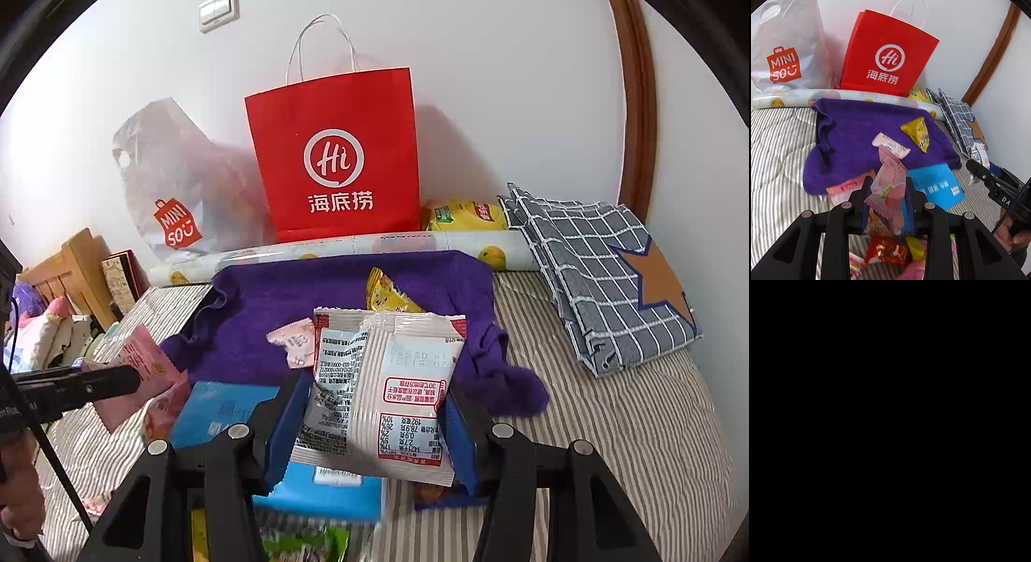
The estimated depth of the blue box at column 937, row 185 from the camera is 0.198 m.
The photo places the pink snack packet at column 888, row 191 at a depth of 0.105 m.
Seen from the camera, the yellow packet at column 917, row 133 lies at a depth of 0.320 m.
